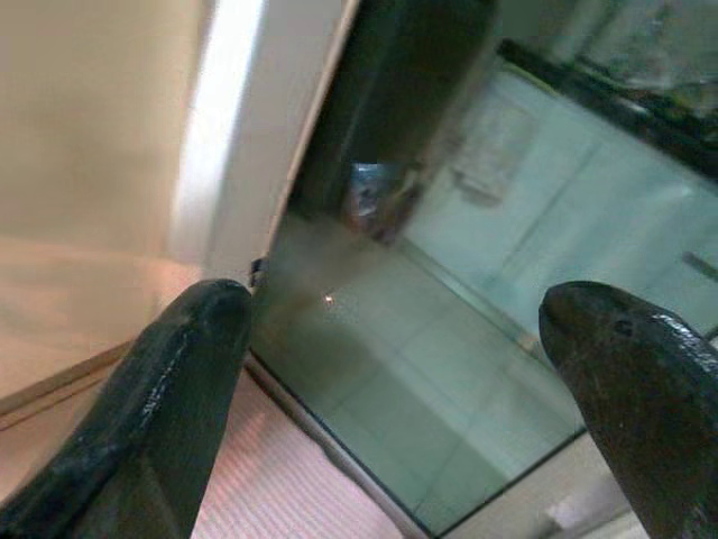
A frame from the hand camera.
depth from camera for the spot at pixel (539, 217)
0.854 meters
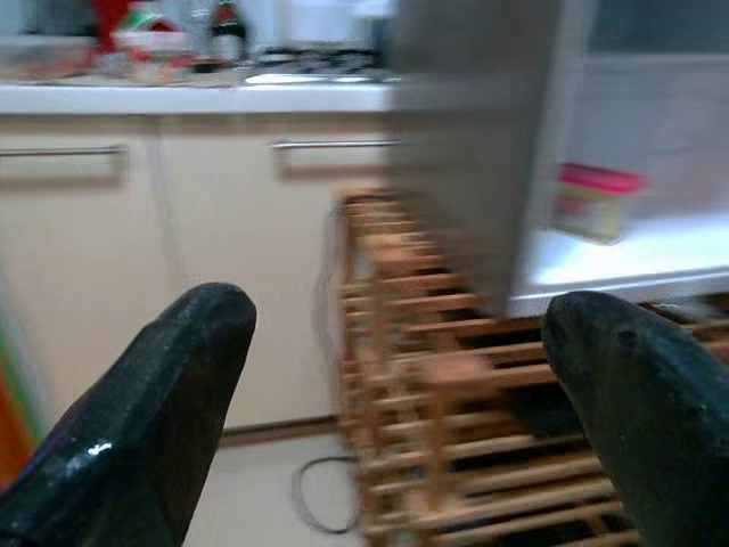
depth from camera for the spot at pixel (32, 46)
0.746 meters
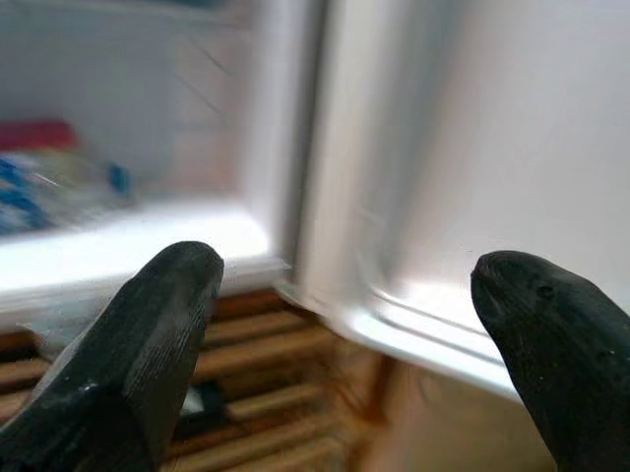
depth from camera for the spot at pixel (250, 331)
0.328 meters
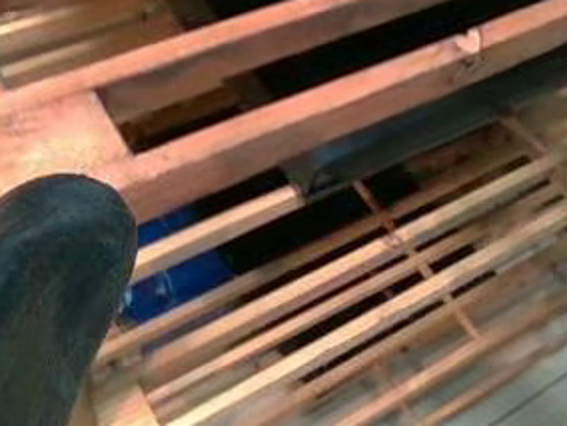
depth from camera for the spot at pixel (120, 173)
0.170 meters
